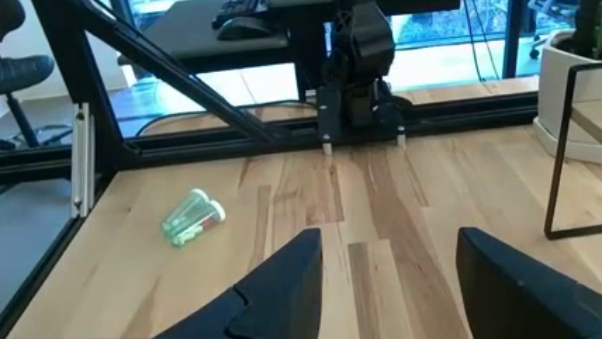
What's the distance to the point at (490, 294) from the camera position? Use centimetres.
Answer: 8.3
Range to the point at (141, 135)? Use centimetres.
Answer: 76.5
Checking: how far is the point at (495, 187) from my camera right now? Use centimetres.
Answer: 52.2
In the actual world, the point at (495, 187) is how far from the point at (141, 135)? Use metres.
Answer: 0.550
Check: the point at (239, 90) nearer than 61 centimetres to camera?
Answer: No.
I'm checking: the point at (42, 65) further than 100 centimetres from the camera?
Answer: Yes.
